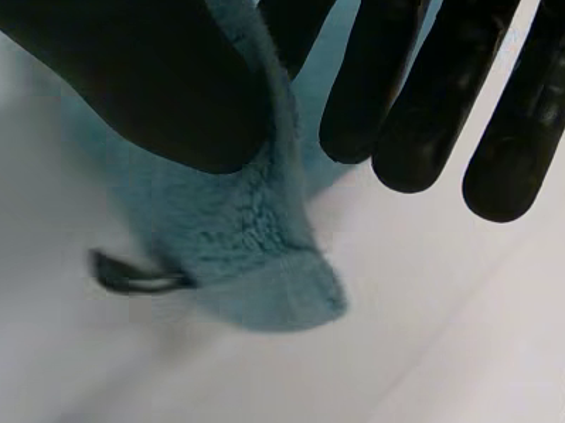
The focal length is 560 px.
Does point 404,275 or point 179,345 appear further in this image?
point 404,275

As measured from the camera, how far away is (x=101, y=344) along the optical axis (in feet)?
0.670

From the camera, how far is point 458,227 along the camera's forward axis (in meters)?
0.319

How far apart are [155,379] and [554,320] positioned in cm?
27.3

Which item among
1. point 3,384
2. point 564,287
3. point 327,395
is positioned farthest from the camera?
point 564,287

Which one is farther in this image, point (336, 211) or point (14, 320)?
point (336, 211)

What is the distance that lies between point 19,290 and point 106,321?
0.031 metres

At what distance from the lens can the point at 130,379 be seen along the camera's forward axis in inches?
8.21

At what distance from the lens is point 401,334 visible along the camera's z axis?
28.2cm

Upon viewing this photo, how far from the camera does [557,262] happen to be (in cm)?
37.4

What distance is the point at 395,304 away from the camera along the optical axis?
11.16 inches

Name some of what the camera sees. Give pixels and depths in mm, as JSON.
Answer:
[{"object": "small dark loop tag", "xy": [136, 277], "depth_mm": 212}]

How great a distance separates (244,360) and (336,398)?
53 millimetres

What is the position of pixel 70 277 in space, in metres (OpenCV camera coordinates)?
(-0.073, 0.023, 0.200)

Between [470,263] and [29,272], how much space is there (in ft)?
0.765

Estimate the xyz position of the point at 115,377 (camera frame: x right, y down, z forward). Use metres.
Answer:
(-0.060, 0.059, 0.206)

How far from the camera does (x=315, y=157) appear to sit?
0.272 m

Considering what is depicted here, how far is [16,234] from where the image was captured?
19.3cm
